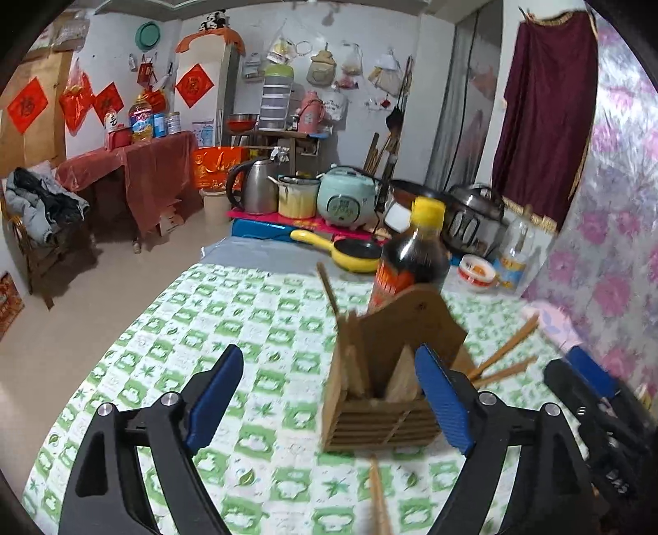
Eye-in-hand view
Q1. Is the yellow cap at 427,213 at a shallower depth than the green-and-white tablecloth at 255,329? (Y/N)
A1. Y

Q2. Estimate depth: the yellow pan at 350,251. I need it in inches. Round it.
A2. 26 in

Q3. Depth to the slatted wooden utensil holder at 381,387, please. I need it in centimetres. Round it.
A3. 26 cm

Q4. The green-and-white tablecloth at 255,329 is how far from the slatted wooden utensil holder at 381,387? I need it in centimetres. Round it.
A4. 24 cm

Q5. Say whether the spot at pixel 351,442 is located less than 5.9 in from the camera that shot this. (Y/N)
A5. N

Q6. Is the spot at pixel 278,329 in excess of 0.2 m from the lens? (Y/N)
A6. Y

